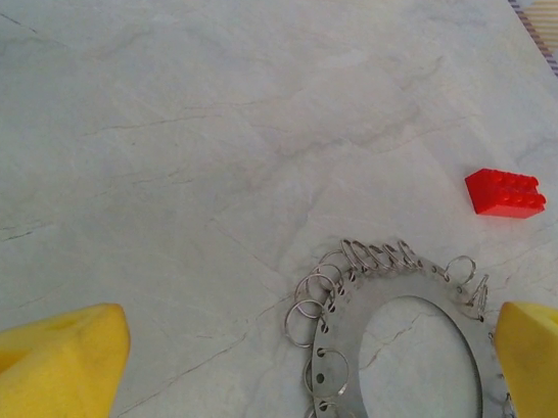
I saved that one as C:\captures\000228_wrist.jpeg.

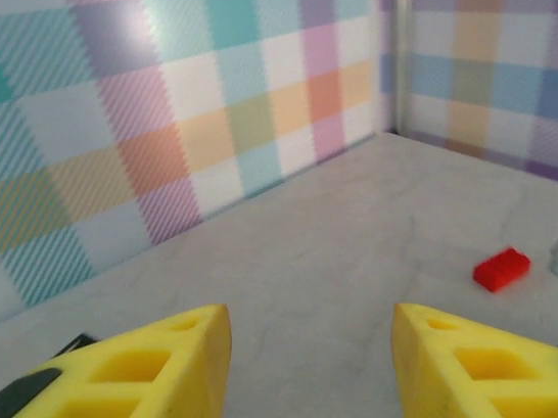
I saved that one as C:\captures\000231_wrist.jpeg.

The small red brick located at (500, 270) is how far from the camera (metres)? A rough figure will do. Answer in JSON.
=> {"answer_m": 0.47}
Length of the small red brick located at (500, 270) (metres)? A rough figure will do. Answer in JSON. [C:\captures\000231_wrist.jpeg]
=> {"answer_m": 0.07}
